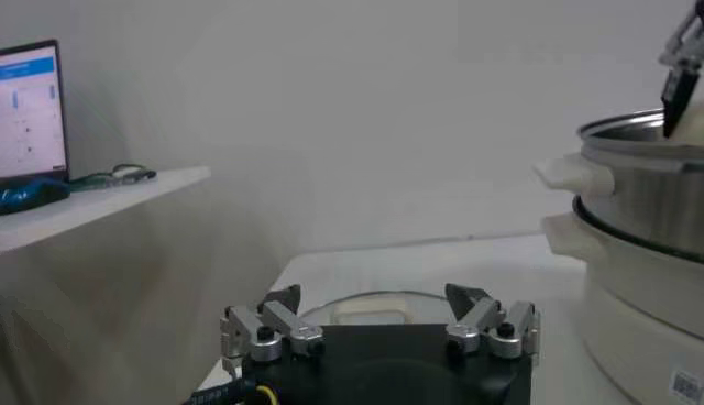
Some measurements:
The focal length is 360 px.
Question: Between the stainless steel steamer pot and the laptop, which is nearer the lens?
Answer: the stainless steel steamer pot

